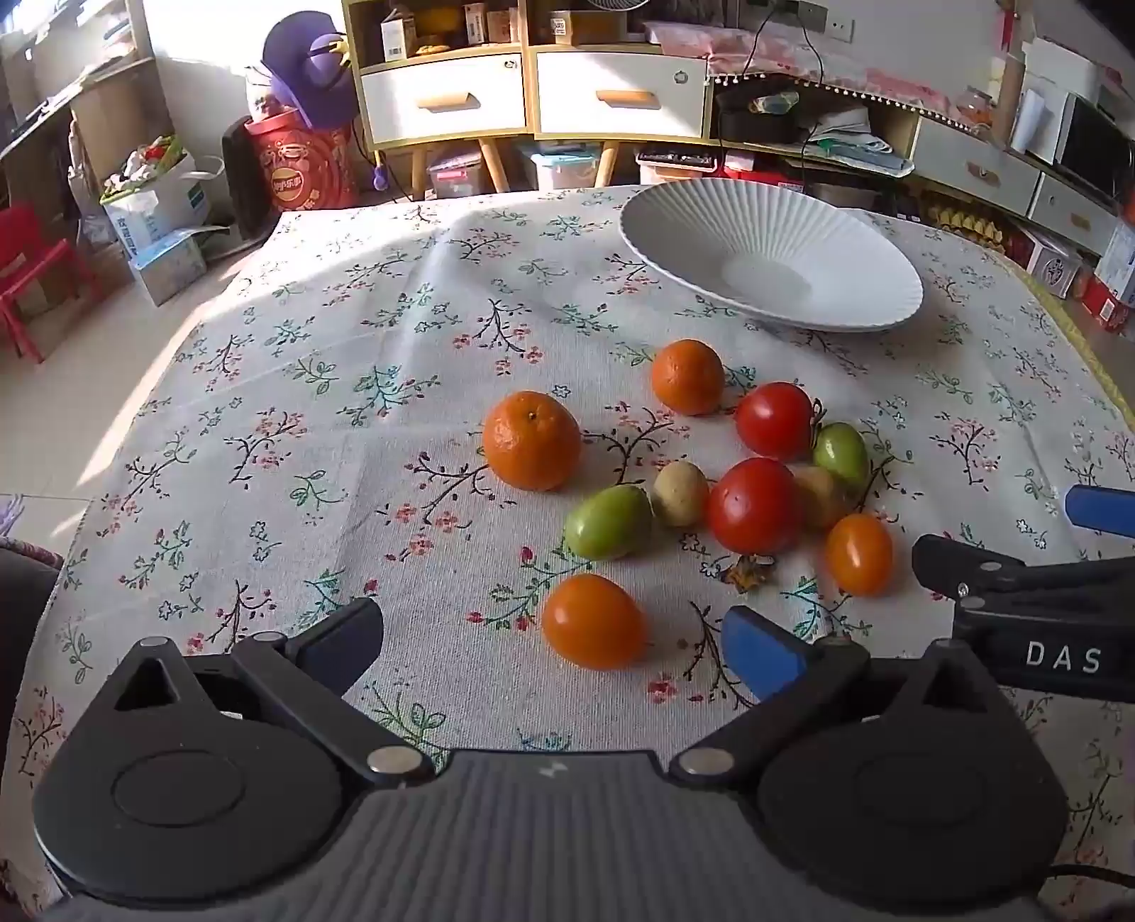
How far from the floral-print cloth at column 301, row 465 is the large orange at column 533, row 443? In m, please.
around 0.122 metres

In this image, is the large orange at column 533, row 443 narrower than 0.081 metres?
yes

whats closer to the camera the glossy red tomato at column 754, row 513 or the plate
the glossy red tomato

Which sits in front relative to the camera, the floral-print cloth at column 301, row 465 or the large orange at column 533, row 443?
the large orange

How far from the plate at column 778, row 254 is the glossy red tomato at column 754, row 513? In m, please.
around 0.249 metres

